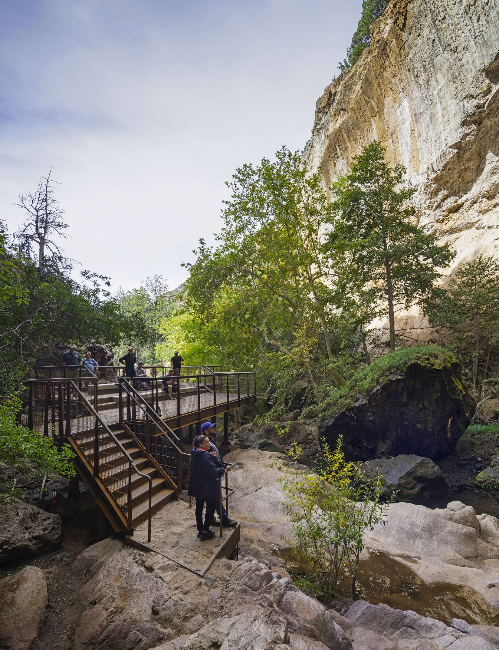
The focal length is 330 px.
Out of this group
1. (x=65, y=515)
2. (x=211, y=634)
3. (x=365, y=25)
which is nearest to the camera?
(x=211, y=634)

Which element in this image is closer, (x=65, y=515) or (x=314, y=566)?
(x=314, y=566)

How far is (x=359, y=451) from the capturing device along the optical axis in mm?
12699

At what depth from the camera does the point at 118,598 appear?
4.07 m

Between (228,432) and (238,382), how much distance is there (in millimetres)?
2678

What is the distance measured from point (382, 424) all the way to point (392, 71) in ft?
79.7

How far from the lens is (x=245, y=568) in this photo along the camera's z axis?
4392 mm

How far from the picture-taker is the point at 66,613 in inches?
169

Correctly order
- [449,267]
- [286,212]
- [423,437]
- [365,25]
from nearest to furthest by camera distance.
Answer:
[423,437] < [286,212] < [449,267] < [365,25]

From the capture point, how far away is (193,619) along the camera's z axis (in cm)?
362

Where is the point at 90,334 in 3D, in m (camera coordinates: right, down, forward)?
(-6.21, 0.38, 12.81)

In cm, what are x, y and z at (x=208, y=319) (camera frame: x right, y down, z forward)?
(-189, -23, 1504)

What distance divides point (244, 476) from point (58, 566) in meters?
5.21

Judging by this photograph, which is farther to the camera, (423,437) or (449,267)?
(449,267)

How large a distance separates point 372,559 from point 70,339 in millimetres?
11977

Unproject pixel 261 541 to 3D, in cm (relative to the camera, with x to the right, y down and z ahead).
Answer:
(25, 439, 660)

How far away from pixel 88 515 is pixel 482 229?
71.4 ft

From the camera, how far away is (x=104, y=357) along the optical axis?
2281 cm

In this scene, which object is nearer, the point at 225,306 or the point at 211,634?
the point at 211,634

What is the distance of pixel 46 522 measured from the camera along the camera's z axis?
6.02 metres

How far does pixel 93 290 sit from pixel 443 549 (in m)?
14.1

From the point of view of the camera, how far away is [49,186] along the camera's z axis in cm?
1512

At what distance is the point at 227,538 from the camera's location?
522cm
